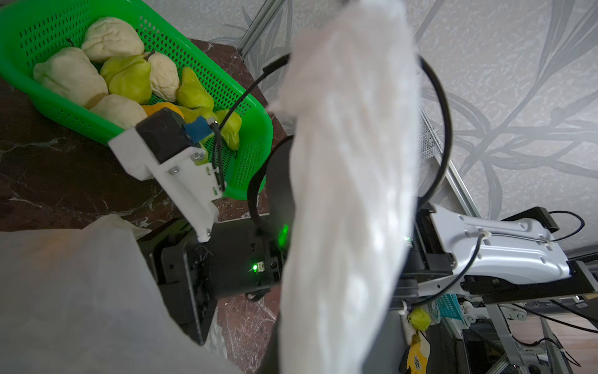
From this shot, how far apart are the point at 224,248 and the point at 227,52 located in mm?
717

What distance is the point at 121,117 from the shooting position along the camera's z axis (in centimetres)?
31.4

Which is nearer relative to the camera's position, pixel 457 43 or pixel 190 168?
pixel 190 168

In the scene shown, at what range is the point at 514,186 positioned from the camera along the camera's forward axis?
1.861 feet

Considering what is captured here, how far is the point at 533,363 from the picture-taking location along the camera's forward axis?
592 mm

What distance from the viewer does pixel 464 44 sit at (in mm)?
518

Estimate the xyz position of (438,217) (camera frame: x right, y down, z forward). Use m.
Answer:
(0.132, 0.028, 0.197)

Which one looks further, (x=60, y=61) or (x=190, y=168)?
(x=60, y=61)

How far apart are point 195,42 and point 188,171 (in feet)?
2.054

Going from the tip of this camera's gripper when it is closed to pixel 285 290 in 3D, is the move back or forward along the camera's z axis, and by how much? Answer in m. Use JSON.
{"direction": "back", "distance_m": 0.020}

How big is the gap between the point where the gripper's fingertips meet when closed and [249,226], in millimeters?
87

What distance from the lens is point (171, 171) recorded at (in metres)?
0.146

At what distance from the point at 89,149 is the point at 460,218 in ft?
1.669

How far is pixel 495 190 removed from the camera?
0.589 meters

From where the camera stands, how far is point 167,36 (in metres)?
0.416

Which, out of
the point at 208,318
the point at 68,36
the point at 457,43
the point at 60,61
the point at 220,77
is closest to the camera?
the point at 208,318

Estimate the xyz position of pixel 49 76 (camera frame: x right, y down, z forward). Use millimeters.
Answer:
(-328, -135, 276)

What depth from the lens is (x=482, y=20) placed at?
49.1cm

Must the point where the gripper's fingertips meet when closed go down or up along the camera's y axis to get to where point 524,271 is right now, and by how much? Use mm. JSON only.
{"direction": "down", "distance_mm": 34}

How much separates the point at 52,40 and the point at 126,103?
0.460 feet

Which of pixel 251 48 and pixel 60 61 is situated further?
pixel 251 48

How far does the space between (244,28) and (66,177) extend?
658mm

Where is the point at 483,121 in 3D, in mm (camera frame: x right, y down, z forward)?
(488, -158, 550)

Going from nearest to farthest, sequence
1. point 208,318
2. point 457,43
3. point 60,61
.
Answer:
point 208,318 → point 60,61 → point 457,43

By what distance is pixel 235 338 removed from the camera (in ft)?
1.211

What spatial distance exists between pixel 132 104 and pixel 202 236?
0.298 m

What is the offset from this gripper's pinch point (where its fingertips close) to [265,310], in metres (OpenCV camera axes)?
(-0.066, 0.190, 0.337)
